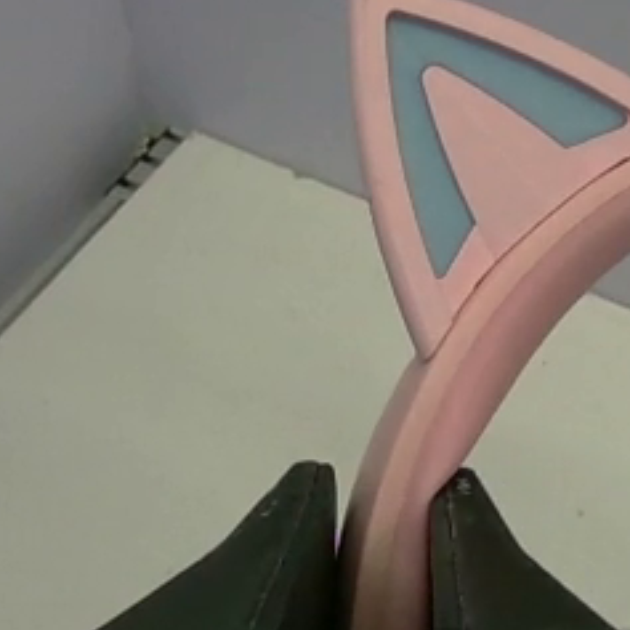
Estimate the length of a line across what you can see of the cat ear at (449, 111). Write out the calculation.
Physical span ≈ 3.9 cm
Endpoints: (354, 1), (542, 219)
Span in the image = sqrt((542 - 354)^2 + (219 - 1)^2) = 288 px
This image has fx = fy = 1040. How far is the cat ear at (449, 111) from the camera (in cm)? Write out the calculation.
Depth = focal length * physical span / span in the image = 1040 * 3.9 / 288 = 14.1 cm
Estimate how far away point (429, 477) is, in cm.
12.6
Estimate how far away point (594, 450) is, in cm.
63.6
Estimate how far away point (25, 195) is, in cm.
68.0
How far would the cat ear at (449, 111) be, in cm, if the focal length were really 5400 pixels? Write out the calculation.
Depth = focal length * physical span / span in the image = 5400 * 3.9 / 288 = 73.1 cm
